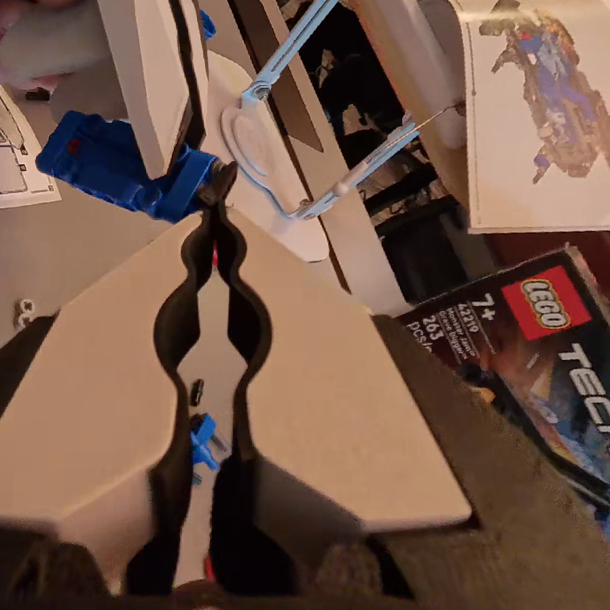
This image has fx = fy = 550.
How much is the distance from point [529, 190] to the blue assembly near [119, 166]?
Options: 3.5 cm | 13.7 cm | 27.2 cm | 6.9 cm
Answer:
27.2 cm
Can you tell how far the blue assembly near [119, 166] is from the camera?
Options: 7.0 cm | 15.4 cm | 3.2 cm
Answer:
15.4 cm
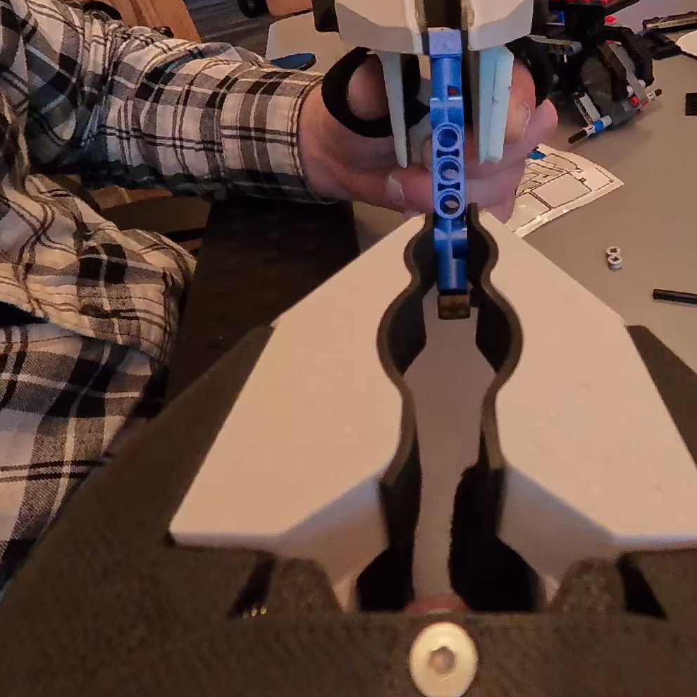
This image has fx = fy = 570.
How much is the distance from point [123, 299] to point [115, 556]?
Options: 22.7 cm | 3.5 cm | 6.5 cm | 12.2 cm
Answer:
22.7 cm
Can you tell how far point [123, 299] is from the camera?
Options: 10.3 cm | 17.0 cm | 28.0 cm
Answer:
28.0 cm
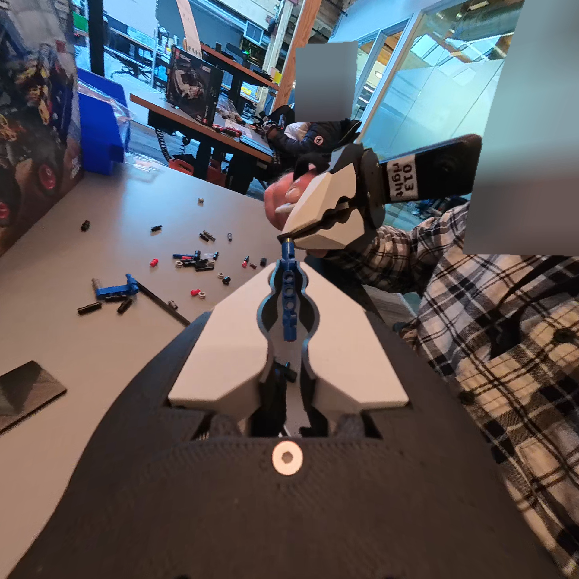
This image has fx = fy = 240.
How much is the distance from the blue sub-assembly near [115, 289] to the blue Technic beam assembly near [289, 300]?
Options: 17.3 cm | 8.4 cm
Answer:
17.3 cm
Can you tell how far the blue sub-assembly near [115, 289] is from the camera?
Options: 43.6 cm | 21.8 cm
Answer:
21.8 cm
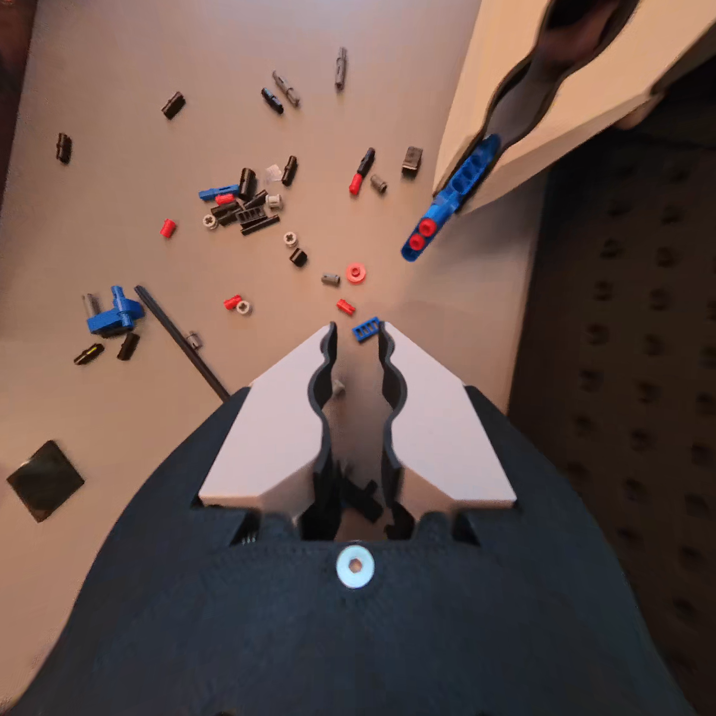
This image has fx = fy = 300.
How much is the distance from the small blue grille tile near [366, 329] to the blue beam near [457, 197]?
Options: 7.8 cm | 15.3 cm | 30.1 cm
Answer:
7.8 cm
Can you tell how far point [489, 371] is from the camera?
Options: 7.6 cm | 16.0 cm
Answer:
16.0 cm
